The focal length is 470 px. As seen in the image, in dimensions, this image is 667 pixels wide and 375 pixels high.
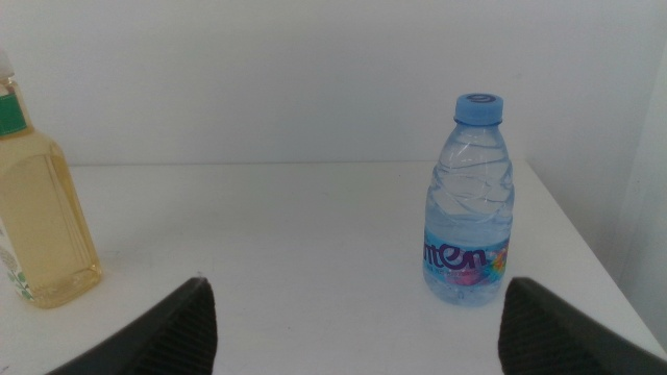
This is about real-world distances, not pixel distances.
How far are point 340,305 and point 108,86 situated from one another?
1.416 feet

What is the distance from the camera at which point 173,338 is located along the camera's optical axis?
3.60 inches

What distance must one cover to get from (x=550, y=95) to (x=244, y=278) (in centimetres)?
43.4

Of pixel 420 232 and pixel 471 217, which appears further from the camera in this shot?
pixel 420 232

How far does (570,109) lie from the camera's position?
1.955 ft

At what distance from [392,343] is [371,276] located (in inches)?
3.12

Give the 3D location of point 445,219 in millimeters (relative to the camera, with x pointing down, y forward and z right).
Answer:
(24, 347, 82)

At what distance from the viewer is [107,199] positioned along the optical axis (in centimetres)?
56.6

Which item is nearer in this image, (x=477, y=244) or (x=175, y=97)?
(x=477, y=244)

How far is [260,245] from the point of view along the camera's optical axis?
466 millimetres

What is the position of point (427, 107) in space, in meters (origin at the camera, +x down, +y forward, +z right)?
(-0.101, 0.605, 0.121)

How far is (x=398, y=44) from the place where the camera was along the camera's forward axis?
22.40 inches

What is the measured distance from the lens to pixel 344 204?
538 mm

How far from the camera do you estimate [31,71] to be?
1.978 ft

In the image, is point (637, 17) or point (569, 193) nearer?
point (637, 17)

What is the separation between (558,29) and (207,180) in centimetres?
46.0

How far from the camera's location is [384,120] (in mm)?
617
